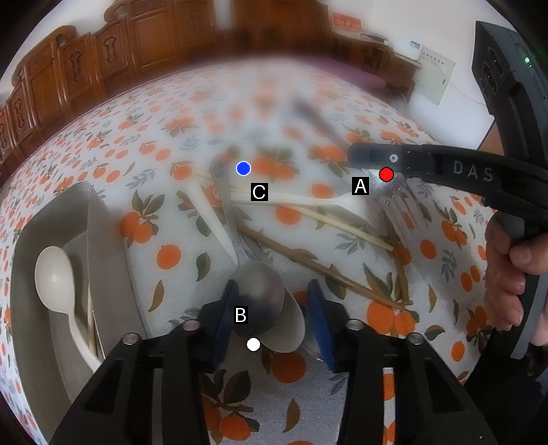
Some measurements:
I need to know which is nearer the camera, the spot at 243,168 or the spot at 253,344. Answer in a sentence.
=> Comparing how far the spot at 243,168 and the spot at 253,344 are from the camera, the nearer is the spot at 253,344.
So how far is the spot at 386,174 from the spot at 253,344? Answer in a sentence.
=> The spot at 386,174 and the spot at 253,344 are 5.7 inches apart.
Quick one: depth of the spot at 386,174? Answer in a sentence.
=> Measured from the camera, the spot at 386,174 is 5.0 inches away.
